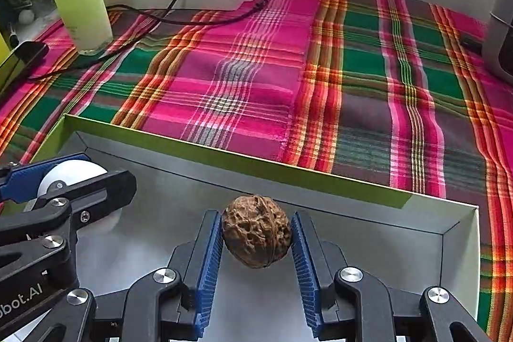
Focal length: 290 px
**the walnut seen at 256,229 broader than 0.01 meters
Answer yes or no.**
Yes

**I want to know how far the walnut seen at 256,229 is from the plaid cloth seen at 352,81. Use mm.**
152

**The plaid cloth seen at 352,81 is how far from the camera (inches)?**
8.3

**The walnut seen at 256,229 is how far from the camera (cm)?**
10.5

